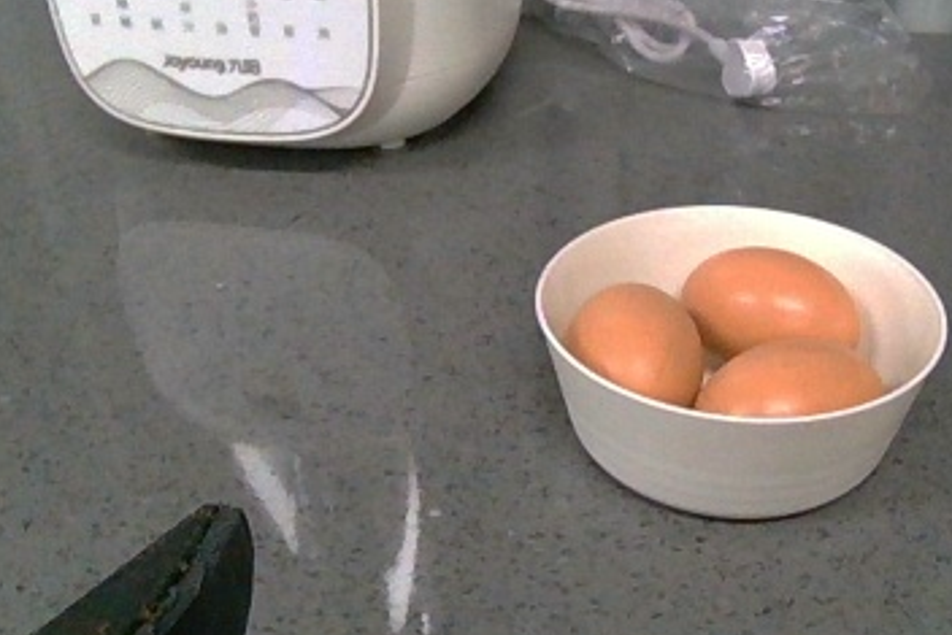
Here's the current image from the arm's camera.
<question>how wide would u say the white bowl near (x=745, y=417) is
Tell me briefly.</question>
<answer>Width-wise, the white bowl near (x=745, y=417) comes in at 105mm.</answer>
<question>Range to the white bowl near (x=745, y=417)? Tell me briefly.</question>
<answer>The camera sees the white bowl near (x=745, y=417) at a depth of 267mm.</answer>
